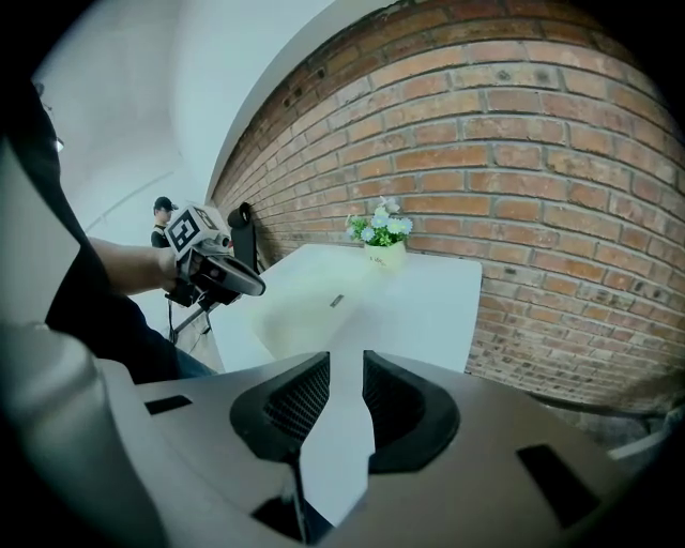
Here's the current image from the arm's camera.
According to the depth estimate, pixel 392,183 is 16.7 in from the camera.
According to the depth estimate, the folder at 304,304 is 18.4 in from the camera.
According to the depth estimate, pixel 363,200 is 20.5 in from the camera.
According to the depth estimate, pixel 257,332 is 16.6 in from the camera.
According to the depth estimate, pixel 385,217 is 14.5 in from the camera.
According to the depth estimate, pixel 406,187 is 16.1 in from the camera.
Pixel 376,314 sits 14.2 in from the camera.
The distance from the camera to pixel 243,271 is 10.9 in.
